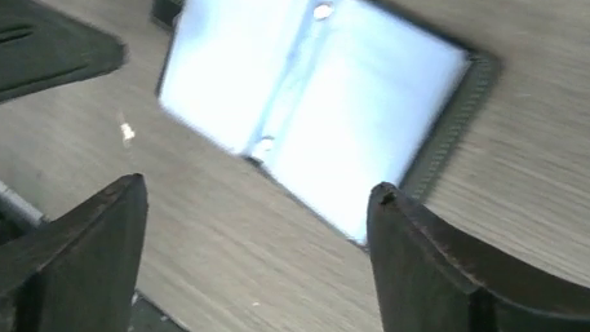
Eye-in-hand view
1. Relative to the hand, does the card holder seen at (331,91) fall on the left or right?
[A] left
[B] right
[B] right
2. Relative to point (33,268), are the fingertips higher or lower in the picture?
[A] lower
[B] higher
[B] higher
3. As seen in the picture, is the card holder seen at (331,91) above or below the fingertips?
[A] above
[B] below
[A] above
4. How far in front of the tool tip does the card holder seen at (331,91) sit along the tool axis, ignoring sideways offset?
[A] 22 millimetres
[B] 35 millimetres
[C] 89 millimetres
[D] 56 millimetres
[C] 89 millimetres
